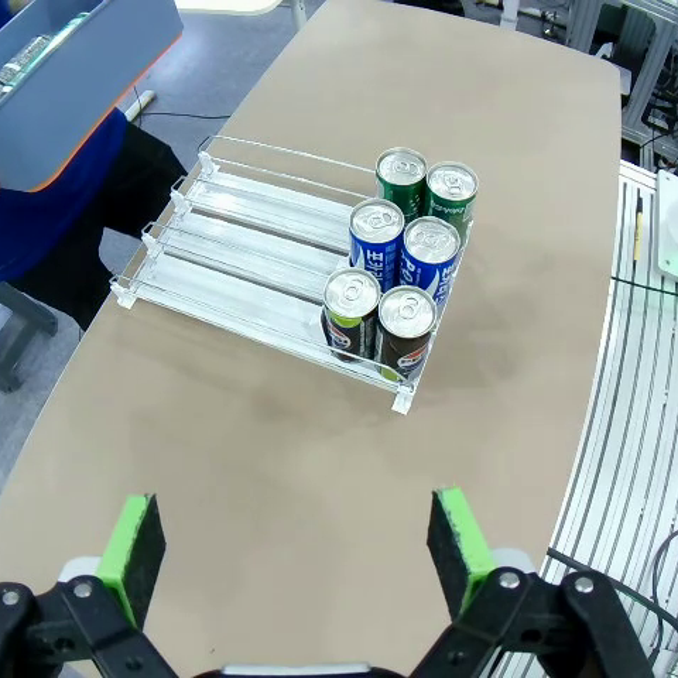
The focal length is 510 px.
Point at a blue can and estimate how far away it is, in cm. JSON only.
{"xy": [377, 222], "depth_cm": 45.7}
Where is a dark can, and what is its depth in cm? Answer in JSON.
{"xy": [353, 290], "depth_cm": 44.9}
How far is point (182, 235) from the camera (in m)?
0.647
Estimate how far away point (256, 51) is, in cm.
217.4
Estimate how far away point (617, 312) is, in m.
0.676
